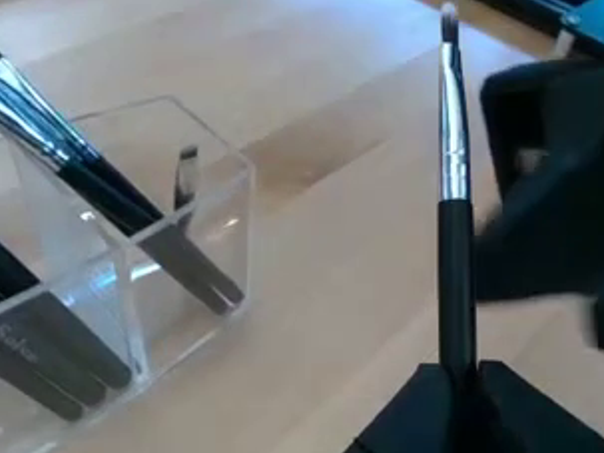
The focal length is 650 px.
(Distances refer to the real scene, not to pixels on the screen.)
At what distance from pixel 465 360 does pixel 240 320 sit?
20.0cm

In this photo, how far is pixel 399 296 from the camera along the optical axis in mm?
297

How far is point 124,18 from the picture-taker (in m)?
0.471

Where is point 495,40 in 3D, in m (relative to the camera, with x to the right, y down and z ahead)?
(0.155, -0.147, 0.513)

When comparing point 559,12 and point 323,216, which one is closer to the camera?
point 323,216

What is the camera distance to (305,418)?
24.6 cm

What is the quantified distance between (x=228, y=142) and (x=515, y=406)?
12.11 inches

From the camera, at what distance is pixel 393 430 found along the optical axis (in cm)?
7.6

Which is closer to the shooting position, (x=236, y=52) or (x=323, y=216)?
(x=323, y=216)

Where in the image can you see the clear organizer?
[210, 216]

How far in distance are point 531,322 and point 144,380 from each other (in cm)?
17.4

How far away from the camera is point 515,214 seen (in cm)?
13.4

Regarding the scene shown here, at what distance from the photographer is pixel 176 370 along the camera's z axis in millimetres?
261

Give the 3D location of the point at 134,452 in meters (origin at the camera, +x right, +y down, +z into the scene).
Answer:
(-0.059, 0.081, 0.234)

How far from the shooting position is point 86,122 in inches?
14.91

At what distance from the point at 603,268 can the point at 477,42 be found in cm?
39.9

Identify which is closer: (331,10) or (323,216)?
(323,216)

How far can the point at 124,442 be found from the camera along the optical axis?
23.7 centimetres
